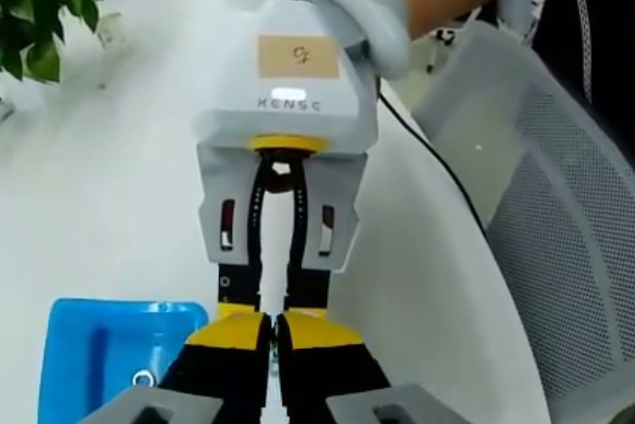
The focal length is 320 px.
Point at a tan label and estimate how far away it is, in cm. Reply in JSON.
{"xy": [284, 55], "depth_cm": 9.6}
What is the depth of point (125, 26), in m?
0.763
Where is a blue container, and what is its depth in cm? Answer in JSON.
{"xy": [106, 347], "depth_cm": 20.3}
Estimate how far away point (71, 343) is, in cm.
17.9
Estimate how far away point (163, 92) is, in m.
0.471
